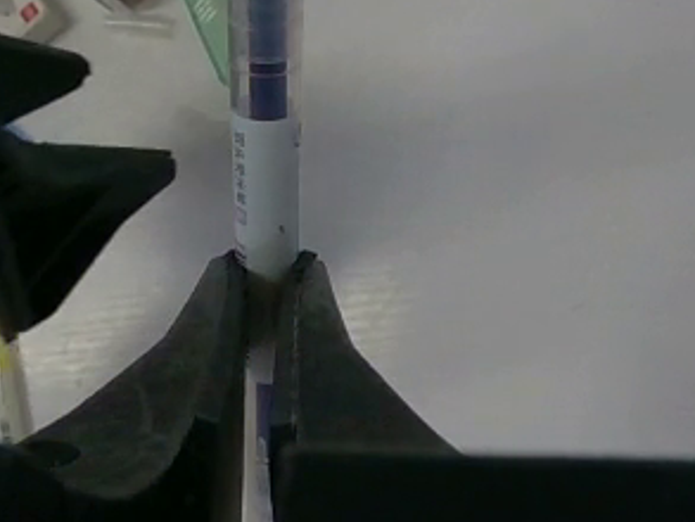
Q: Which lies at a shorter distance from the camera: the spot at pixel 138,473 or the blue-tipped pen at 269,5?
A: the spot at pixel 138,473
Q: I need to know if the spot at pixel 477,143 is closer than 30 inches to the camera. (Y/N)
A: Y
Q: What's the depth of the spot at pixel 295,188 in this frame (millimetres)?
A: approximately 135 millimetres
